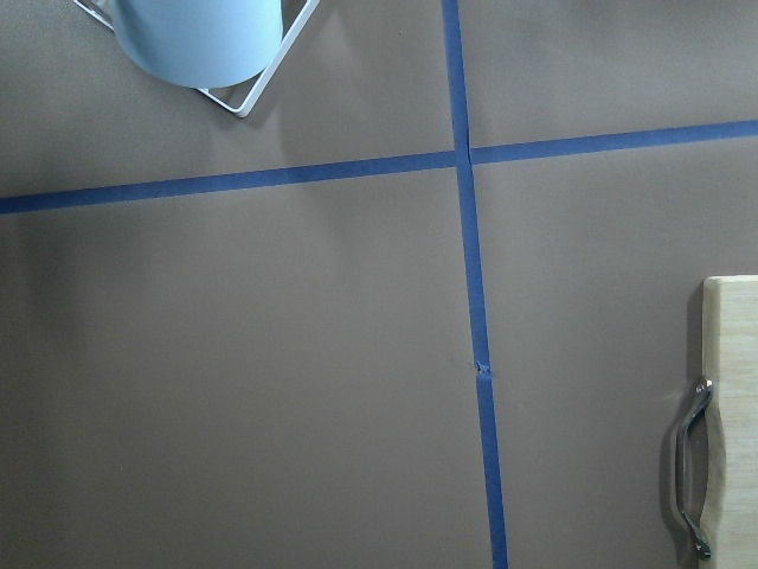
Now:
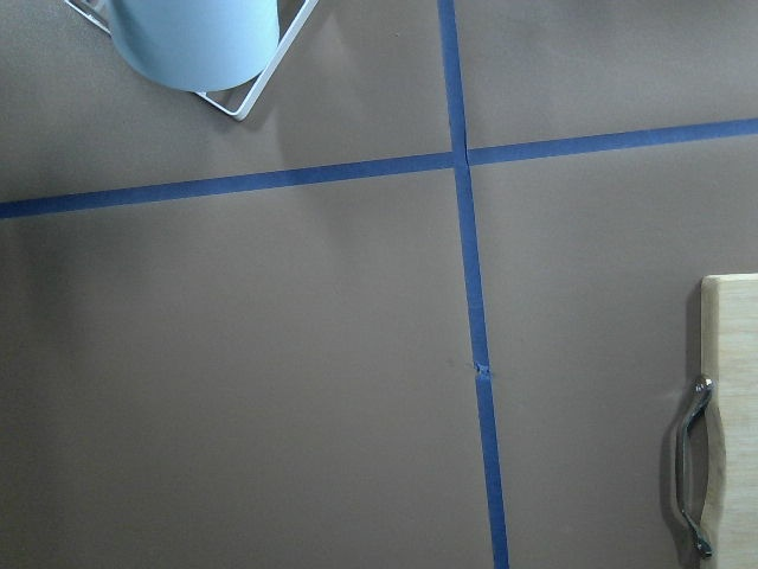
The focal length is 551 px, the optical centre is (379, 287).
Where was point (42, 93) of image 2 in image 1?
[43, 88]
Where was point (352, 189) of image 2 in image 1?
[354, 187]
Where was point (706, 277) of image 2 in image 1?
[708, 279]
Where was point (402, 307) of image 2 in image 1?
[403, 306]
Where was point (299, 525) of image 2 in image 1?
[298, 523]
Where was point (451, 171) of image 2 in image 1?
[454, 170]
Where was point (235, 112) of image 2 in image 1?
[237, 108]
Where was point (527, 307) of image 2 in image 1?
[528, 307]
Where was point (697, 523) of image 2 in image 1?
[696, 524]
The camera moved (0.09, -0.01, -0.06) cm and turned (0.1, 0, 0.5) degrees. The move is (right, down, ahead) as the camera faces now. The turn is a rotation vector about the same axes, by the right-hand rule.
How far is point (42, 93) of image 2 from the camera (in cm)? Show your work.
In image 1: (43, 88)
Lens distortion: small
Corrected for the turn = (43, 88) rotated by (-0.1, 0, -0.5) degrees = (41, 92)
Disparity in x = 41 - 42 = -1 px, too small to triangulate
Depth by eye ≈ 34.0 cm
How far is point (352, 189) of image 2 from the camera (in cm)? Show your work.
In image 1: (354, 187)
Lens distortion: small
Corrected for the turn = (354, 187) rotated by (-0.1, 0, -0.5) degrees = (353, 188)
Disparity in x = 353 - 352 = 1 px, too small to triangulate
Depth by eye ≈ 34.5 cm
